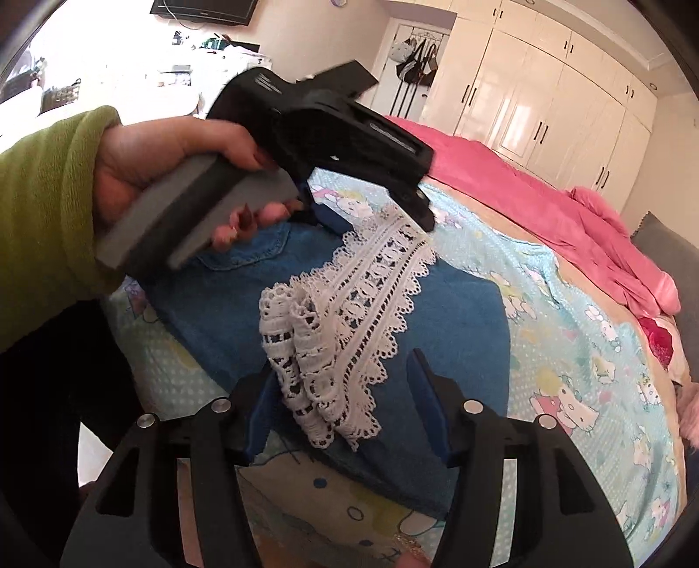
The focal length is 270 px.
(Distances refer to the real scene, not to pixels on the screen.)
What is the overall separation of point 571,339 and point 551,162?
2639mm

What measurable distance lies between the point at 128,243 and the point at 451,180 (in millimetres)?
782

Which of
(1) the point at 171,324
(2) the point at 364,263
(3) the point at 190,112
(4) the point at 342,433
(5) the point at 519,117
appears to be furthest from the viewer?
(5) the point at 519,117

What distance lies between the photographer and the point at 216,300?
15.5 centimetres

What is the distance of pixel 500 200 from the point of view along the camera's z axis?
671 mm

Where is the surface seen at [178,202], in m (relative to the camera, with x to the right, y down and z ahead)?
(-0.082, -0.042, 0.108)

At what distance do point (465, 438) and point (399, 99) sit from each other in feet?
12.11

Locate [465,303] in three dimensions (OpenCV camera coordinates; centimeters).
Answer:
(10.2, 1.3, 21.6)

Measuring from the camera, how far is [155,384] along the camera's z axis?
0.13 metres

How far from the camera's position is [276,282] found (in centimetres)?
18.0

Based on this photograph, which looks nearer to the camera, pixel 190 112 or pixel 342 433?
pixel 342 433

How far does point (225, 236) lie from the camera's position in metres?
0.13

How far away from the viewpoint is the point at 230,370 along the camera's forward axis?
12.7 cm

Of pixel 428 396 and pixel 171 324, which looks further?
pixel 171 324

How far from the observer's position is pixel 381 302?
7.19 inches

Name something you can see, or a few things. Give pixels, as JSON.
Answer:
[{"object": "white lace hem", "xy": [350, 319]}, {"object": "light-blue cartoon bedsheet", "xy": [581, 350]}]

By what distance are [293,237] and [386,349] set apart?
121 mm

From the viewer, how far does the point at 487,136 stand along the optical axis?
6.782 ft
